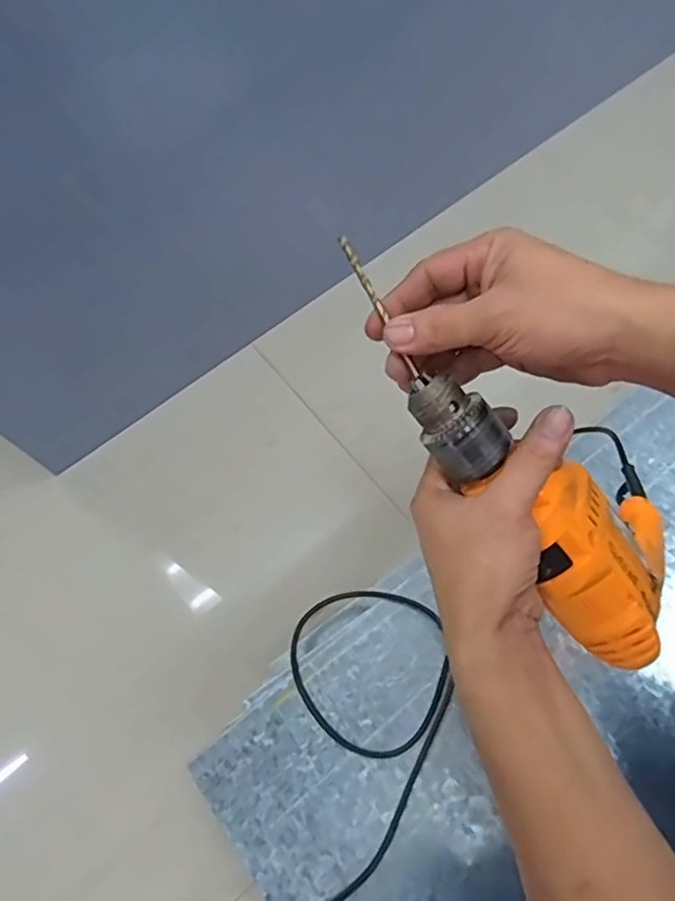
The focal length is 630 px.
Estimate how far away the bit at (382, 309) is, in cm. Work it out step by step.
Edge pixels: (341, 236), (418, 380)
True span ≈ 8.6 cm
Apparent span = √((418 - 341)² + (380 - 236)²) = 163 px
Distance from the camera = focal length · true span / apparent span = 630 · 8.6 / 163 = 33.2 cm
